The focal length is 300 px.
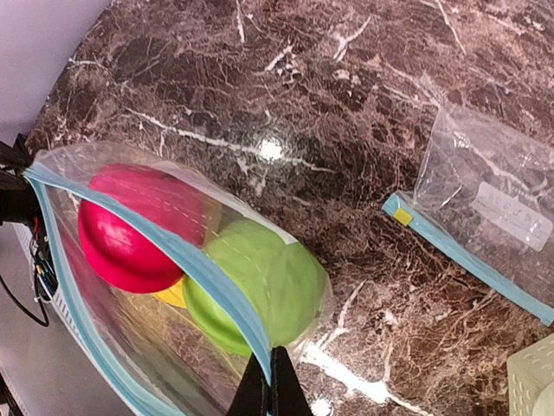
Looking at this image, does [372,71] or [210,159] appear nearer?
[372,71]

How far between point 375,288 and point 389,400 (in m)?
0.11

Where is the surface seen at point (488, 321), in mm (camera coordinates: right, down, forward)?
(188, 96, 193)

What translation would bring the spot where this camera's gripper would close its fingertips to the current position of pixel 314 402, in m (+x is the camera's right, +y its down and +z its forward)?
(0.041, 0.126, 0.137)

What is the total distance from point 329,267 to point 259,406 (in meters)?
0.19

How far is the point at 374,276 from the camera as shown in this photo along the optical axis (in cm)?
23.1

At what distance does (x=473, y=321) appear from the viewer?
0.648 feet

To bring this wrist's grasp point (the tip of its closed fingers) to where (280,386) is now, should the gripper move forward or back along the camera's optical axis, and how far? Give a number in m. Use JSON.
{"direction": "back", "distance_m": 0.025}

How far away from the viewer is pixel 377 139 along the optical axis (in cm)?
24.4

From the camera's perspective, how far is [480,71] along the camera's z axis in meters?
0.22

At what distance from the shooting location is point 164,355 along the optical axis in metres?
0.28

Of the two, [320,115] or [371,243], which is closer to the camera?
[371,243]

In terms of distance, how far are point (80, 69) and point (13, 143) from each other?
0.804 ft

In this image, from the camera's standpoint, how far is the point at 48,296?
364 mm

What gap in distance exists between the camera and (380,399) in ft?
0.70

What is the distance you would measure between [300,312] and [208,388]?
19.5cm

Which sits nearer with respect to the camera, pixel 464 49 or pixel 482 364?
pixel 482 364

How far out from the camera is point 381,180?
23.9 centimetres

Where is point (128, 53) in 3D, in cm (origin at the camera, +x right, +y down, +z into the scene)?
(-20.8, -23.0, 36.5)

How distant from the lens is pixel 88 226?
0.13 m

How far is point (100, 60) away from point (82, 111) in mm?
92

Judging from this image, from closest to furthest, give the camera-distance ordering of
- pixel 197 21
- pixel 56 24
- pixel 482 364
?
pixel 482 364, pixel 197 21, pixel 56 24

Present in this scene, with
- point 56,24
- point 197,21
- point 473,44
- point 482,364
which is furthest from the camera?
point 56,24

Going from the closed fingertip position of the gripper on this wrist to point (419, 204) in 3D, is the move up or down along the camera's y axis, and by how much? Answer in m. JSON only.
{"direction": "up", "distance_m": 0.055}

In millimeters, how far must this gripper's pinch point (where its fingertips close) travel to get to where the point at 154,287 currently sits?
82

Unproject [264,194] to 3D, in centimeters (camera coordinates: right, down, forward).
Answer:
(-0.4, -1.3, 27.0)

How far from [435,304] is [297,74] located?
0.812ft
